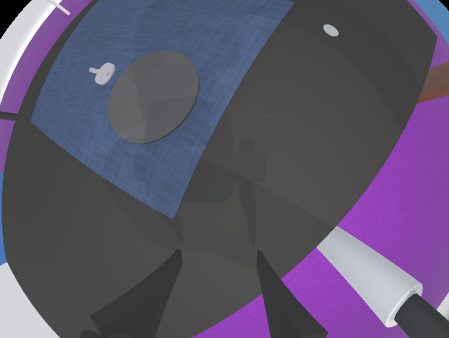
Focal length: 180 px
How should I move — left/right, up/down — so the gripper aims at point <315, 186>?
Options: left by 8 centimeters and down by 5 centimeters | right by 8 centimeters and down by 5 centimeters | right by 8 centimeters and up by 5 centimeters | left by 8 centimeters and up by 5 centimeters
right by 8 centimeters and up by 5 centimeters
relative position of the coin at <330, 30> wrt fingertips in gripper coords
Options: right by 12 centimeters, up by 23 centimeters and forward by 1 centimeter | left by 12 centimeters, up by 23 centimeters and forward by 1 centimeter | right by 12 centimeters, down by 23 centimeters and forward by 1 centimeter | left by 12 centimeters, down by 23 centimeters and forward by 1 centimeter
right by 12 centimeters, up by 23 centimeters and forward by 1 centimeter
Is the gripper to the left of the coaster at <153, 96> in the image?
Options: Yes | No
No
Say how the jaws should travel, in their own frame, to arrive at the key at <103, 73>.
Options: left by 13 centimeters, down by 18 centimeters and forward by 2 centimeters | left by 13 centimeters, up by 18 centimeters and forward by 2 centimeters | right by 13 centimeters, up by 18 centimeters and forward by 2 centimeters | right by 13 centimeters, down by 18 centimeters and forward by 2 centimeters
left by 13 centimeters, up by 18 centimeters and forward by 2 centimeters
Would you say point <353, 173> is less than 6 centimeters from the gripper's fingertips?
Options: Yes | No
No
